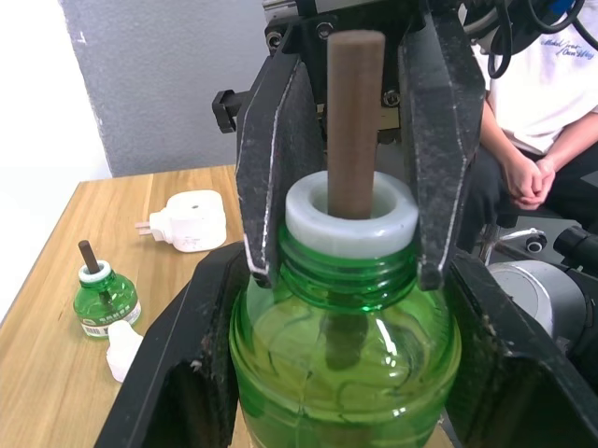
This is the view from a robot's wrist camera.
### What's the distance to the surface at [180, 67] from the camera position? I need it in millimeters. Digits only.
621

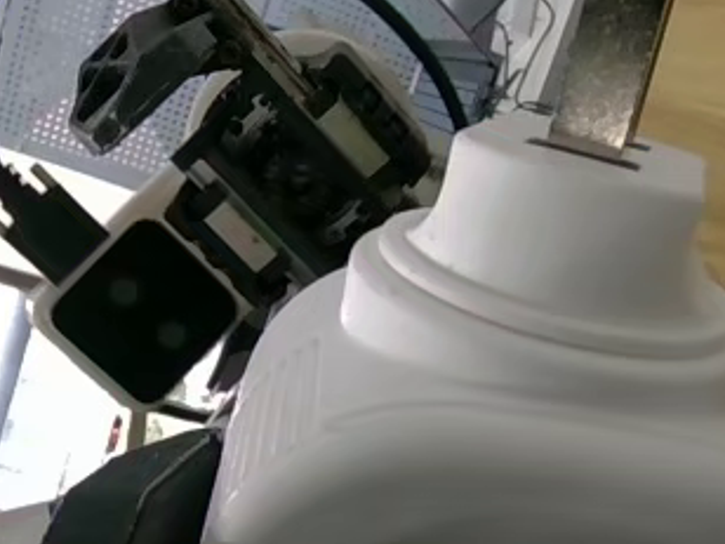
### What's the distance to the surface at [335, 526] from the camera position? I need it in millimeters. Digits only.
68

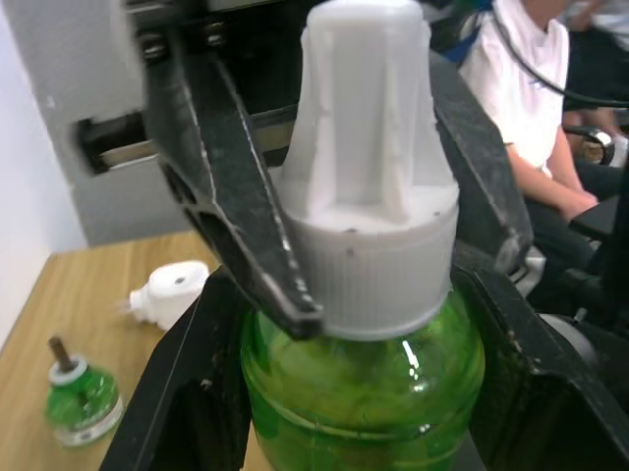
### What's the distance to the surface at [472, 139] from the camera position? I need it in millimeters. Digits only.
68

